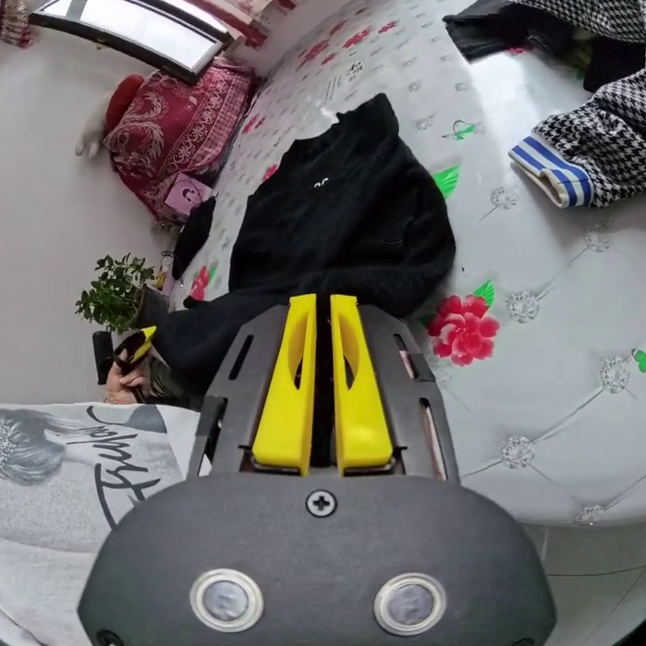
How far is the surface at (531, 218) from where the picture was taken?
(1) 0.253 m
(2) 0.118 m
(1)
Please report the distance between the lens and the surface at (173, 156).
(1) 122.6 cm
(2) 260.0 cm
(1)
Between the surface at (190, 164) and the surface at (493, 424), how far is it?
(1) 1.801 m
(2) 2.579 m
(1)
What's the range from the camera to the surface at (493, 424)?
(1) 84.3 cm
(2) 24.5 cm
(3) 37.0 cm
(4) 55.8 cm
(2)
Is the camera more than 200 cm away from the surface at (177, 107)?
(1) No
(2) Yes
(1)
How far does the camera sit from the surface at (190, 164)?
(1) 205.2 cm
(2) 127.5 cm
(2)
